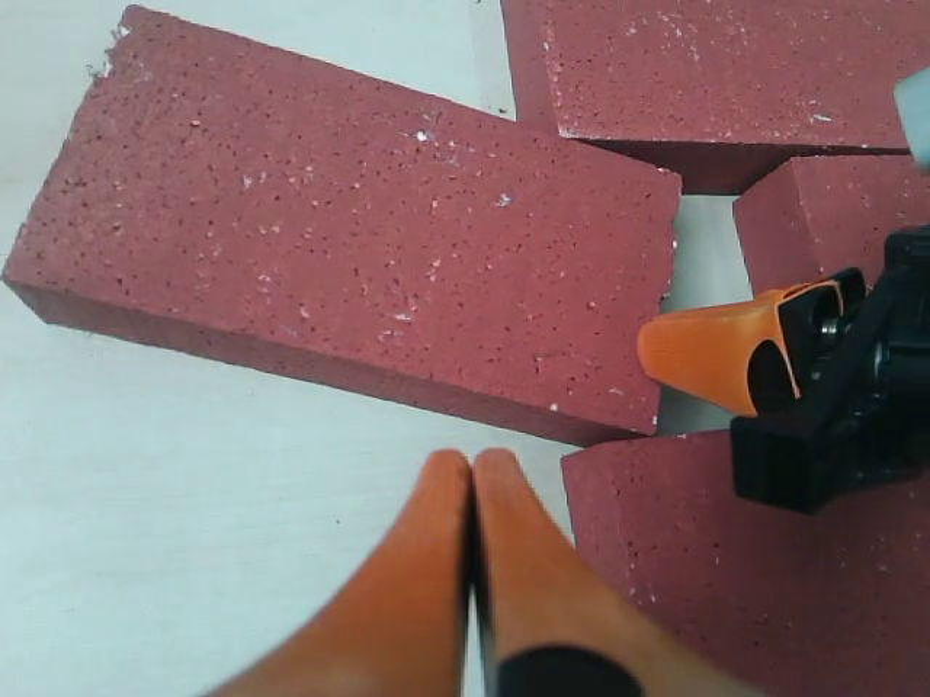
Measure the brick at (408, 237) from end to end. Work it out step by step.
Actual size ~ 22.7 cm
Endpoints: (59, 157), (660, 296)
Apparent size = sqrt((660 - 59)**2 + (296 - 157)**2) = 617 px
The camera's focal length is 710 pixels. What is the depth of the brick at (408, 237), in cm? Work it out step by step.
Depth = focal length * actual size / apparent size = 710 * 22.7 / 617 = 26.1 cm
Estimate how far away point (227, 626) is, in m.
0.263
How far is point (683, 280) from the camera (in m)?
0.352
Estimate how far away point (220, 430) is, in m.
0.282
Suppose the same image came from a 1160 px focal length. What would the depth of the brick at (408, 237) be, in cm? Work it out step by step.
Depth = focal length * actual size / apparent size = 1160 * 22.7 / 617 = 42.7 cm
